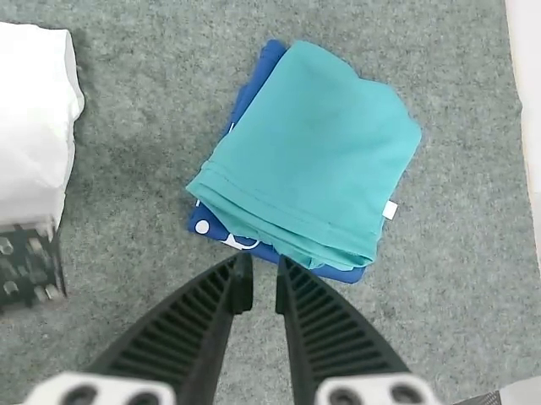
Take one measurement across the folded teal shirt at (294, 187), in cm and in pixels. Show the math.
True size ~ 17.1 cm
Opposite edges: (265, 259), (346, 63)
Apparent size = sqrt((346 - 265)**2 + (259 - 63)**2) = 212 px
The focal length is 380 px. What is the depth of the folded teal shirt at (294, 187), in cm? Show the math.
Distance = focal length * true size / apparent size = 380 * 17.1 / 212 = 30.7 cm
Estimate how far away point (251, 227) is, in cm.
27.7
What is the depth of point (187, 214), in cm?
29.9
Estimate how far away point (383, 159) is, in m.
0.31
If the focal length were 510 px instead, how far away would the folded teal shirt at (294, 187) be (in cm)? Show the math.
Distance = focal length * true size / apparent size = 510 * 17.1 / 212 = 41.1 cm
